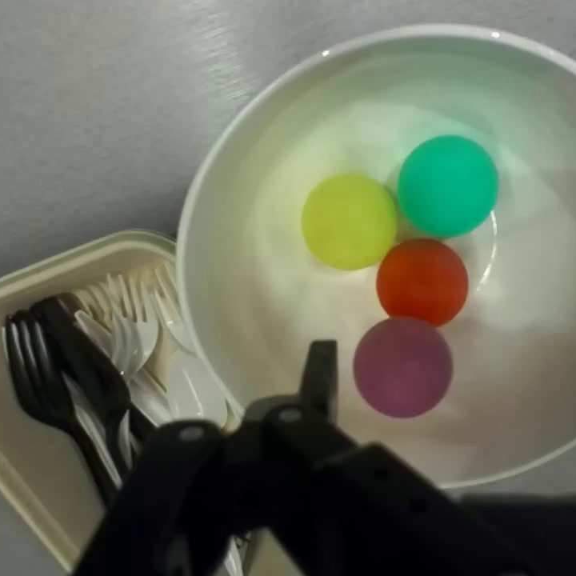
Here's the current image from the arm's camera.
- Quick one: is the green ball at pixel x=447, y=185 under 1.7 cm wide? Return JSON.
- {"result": false}
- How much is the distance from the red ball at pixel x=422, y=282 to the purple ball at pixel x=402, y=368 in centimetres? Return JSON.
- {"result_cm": 4.0}
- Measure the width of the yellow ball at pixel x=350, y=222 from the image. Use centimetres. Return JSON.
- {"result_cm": 4.0}
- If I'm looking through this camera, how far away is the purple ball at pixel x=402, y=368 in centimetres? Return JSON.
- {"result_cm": 22.2}
